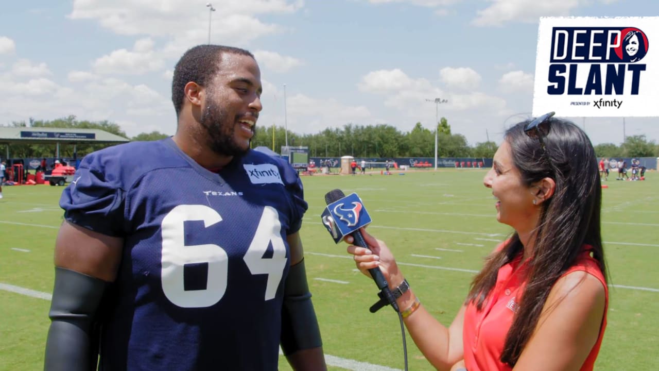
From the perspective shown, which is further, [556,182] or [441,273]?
[441,273]

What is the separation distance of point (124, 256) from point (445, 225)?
36.5 feet

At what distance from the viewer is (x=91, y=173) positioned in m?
1.91

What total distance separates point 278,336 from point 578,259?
1.13m

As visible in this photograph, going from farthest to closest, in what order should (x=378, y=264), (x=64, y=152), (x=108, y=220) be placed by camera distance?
1. (x=64, y=152)
2. (x=378, y=264)
3. (x=108, y=220)

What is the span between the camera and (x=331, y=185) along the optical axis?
28516mm

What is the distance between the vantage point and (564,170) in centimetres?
196

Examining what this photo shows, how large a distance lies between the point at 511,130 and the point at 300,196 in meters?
0.89

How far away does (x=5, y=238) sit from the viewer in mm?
10469

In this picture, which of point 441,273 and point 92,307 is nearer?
point 92,307

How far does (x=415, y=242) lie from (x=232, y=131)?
8.36 m

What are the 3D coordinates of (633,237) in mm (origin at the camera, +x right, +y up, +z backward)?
(5846, -995, -10914)

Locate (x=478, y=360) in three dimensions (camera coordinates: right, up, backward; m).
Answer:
(0.54, -0.63, -2.05)

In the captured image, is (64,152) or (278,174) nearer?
(278,174)

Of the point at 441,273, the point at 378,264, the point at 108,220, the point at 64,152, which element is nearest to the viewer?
the point at 108,220

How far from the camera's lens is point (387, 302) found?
90.0 inches

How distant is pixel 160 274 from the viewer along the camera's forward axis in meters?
1.89

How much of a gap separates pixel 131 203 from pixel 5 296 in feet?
18.0

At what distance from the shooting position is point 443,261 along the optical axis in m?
8.49

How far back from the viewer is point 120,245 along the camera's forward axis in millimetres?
1906

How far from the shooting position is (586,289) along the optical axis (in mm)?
1814

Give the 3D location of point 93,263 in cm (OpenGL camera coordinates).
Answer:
(-77, -25, -184)

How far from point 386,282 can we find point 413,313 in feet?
0.57
